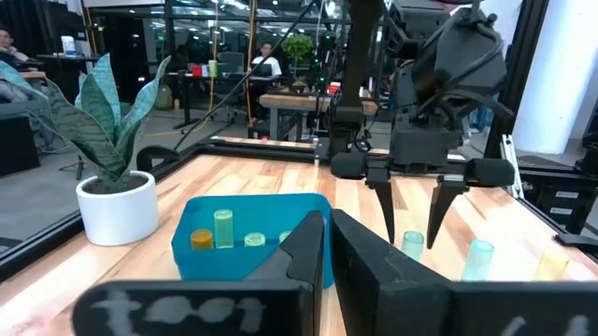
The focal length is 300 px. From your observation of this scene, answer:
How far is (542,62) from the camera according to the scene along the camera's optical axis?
3248mm

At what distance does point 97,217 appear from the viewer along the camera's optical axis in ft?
1.275

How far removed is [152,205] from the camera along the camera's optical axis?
0.433m

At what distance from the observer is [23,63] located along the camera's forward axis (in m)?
3.106

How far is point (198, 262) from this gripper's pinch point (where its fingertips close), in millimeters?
243

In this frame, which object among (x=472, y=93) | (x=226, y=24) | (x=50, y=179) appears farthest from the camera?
(x=226, y=24)

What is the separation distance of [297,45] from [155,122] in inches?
105.65

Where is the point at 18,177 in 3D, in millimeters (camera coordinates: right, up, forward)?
(-2353, -57, 2488)

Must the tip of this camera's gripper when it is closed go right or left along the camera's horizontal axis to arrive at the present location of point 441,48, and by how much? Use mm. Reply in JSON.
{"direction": "right", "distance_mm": 115}

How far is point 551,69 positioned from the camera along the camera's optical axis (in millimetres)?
3254

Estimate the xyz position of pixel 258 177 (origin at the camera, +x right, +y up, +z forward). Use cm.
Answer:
(-9.3, -1.5, 65.6)

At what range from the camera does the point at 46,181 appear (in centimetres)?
245.8

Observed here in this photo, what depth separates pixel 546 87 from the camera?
3306 millimetres

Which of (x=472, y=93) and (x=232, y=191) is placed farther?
(x=232, y=191)

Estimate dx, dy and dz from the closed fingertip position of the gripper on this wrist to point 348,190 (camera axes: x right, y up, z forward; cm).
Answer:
(8.4, -2.1, 50.4)

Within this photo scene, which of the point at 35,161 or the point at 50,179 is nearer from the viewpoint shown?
the point at 50,179

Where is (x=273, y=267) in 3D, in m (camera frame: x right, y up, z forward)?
(-0.006, -0.021, 0.066)

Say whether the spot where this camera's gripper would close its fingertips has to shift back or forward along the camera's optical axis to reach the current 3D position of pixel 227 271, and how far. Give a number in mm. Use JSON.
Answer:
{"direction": "forward", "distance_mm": 207}

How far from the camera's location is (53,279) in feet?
1.113

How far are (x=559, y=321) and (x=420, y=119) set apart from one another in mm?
310

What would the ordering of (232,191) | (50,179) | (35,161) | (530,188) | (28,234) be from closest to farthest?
(232,191)
(530,188)
(28,234)
(50,179)
(35,161)

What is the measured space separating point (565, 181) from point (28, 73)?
4123 mm

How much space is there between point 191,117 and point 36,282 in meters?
4.225

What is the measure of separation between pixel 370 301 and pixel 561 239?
56.5cm

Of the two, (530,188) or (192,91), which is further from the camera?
(192,91)

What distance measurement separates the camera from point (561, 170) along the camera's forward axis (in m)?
0.728

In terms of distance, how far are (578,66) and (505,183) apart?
416.8 cm
